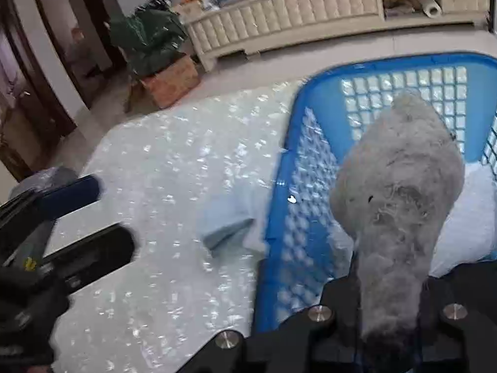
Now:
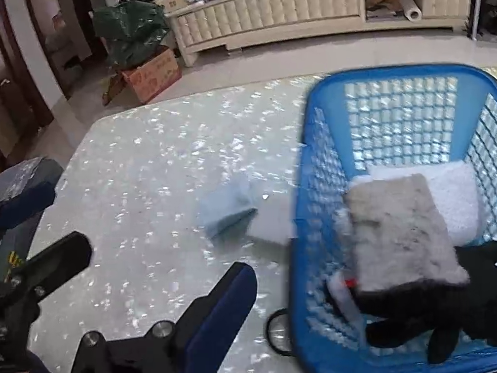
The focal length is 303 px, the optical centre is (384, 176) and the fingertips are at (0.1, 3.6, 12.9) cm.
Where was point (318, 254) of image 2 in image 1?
[306, 272]
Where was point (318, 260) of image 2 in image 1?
[300, 280]
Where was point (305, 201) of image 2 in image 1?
[283, 214]
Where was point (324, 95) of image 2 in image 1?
[317, 93]
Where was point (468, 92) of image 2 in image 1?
[480, 83]
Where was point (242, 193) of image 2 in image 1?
[242, 202]
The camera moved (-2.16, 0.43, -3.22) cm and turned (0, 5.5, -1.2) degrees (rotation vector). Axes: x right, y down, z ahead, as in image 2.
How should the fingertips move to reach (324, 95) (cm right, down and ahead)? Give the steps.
Same point in image 1: (317, 93)
Lens distortion: small
Without the rotation = (317, 93) rotated by (0, -5.5, 1.2) degrees = (288, 89)
Parallax in x = 288 − 324 = -36 px
Pixels from centre = 288 − 384 = -96 px
Depth = (focal length × move right − pixels from centre × move ahead) ÷ parallax = (303 × (-2.16) − (-96) × (-3.22)) ÷ (-36) = (-654.48 − 309.12) ÷ (-36) = -963.6 ÷ (-36) = 26.8 cm
Right of the camera ≈ -5.5 cm
Down from the camera ≈ -7.5 cm
Offset = (right, down, depth) − fingertips = (-5.5, -7.5, 26.8) − (0.1, 3.6, 12.9) = (-5.6, -11.1, 13.9) cm
Between the fingers? no
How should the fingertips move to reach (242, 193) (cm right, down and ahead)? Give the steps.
Same point in image 1: (242, 202)
Lens distortion: significant, but it mostly cancels in the depth
Without the rotation = (242, 202) rotated by (0, -5.5, 1.2) degrees = (204, 200)
Parallax in x = 204 − 242 = -38 px
Pixels from centre = 204 − 384 = -180 px
Depth = (focal length × move right − pixels from centre × move ahead) ÷ parallax = (303 × (-2.16) − (-180) × (-3.22)) ÷ (-38) = (-654.48 − 579.6) ÷ (-38) = -1234.08 ÷ (-38) = 32.5 cm
Right of the camera ≈ -16.6 cm
Down from the camera ≈ 1.9 cm
Offset = (right, down, depth) − fingertips = (-16.6, 1.9, 32.5) − (0.1, 3.6, 12.9) = (-16.7, -1.7, 19.6) cm
Between the fingers? no
